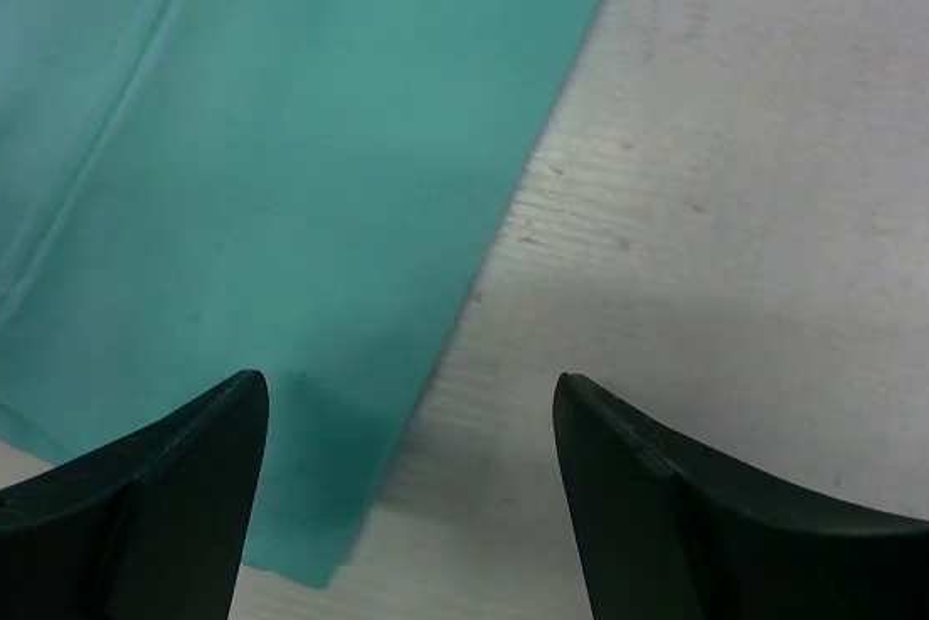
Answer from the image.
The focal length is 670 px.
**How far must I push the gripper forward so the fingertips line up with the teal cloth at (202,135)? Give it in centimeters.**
7.2

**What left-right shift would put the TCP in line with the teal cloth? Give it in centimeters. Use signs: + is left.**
5.6

